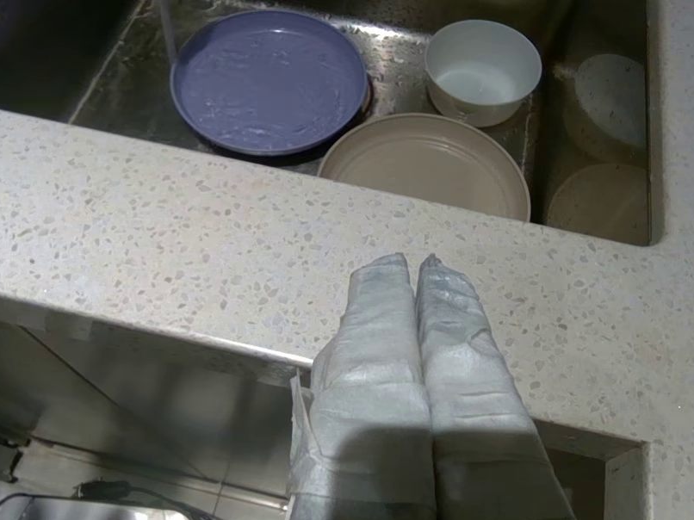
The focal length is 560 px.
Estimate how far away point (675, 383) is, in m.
0.234
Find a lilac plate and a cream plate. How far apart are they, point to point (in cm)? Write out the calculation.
Lilac plate: at (269, 82), depth ~ 57.2 cm
Cream plate: at (424, 163), depth ~ 54.6 cm
Offset across the image ~ 18.2 cm
Depth offset = 57.2 - 54.6 = 2.6 cm
Straight-line distance = sqrt(offset across the image**2 + depth offset**2) = sqrt(18.2**2 + 2.6**2) = 18.4 cm
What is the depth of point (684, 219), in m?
0.273
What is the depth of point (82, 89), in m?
0.567
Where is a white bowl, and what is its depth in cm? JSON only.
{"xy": [481, 72], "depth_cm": 60.0}
